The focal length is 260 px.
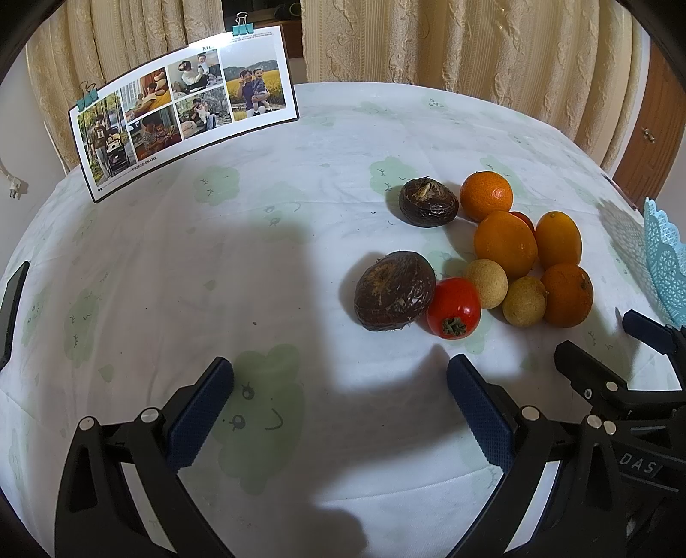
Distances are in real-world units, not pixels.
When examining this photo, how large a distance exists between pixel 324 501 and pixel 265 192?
202 mm

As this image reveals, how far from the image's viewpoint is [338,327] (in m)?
0.126

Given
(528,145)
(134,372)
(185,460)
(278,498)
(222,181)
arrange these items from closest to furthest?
(185,460) < (278,498) < (134,372) < (222,181) < (528,145)

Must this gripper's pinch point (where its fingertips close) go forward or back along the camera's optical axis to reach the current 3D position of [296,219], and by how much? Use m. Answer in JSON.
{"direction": "forward", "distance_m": 0.042}

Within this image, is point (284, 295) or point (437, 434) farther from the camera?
point (284, 295)

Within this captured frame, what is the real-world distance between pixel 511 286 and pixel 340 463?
12.0cm

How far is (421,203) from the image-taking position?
155mm

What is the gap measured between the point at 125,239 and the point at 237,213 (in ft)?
0.369

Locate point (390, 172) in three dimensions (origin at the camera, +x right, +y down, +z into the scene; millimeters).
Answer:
(42, -94, 207)

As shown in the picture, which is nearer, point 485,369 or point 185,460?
point 185,460

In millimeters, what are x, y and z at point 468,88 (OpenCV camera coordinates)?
(357, -540, 519)

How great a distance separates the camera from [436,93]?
1.131ft

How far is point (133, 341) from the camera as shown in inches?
4.69

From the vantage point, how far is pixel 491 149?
251 mm

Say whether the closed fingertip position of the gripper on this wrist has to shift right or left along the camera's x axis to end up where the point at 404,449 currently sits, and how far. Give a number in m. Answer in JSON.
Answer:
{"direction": "right", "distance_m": 0.027}

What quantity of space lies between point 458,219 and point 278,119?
0.830ft

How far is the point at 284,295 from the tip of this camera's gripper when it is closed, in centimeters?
4.1

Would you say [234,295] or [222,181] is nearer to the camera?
[234,295]

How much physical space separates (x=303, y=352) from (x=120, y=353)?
11.6 centimetres

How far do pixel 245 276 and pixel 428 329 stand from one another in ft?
0.341

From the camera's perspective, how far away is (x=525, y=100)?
1.719 feet

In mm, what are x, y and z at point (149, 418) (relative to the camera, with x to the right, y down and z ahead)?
(-60, 42, 58)

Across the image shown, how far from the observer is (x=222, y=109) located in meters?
0.244

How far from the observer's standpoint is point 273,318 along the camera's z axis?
0.424 feet

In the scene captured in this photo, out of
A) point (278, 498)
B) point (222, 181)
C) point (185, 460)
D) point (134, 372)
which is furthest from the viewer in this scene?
point (222, 181)

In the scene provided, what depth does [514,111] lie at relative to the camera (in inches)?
14.11

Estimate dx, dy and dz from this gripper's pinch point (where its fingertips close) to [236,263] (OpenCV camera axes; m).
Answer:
(-0.063, -0.047, 0.020)
